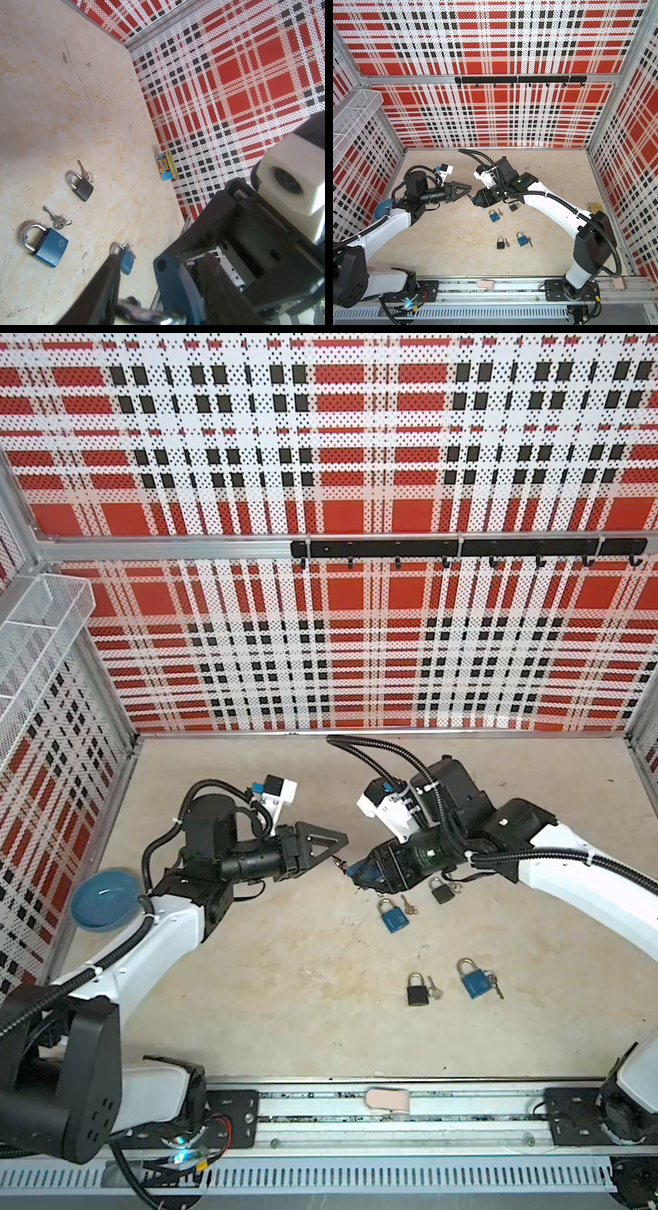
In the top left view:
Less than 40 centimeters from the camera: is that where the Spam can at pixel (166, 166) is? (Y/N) N
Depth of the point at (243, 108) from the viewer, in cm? roughly 69.1 centimeters
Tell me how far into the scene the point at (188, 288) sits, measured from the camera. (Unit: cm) roughly 12.2 centimeters
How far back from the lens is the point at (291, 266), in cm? roughly 12.5 centimeters
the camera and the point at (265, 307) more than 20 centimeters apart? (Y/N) N
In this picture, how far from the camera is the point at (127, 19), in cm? roughly 63.8 centimeters
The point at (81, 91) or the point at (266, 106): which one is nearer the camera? the point at (81, 91)
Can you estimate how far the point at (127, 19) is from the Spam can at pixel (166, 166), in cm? roughly 50.2 centimeters
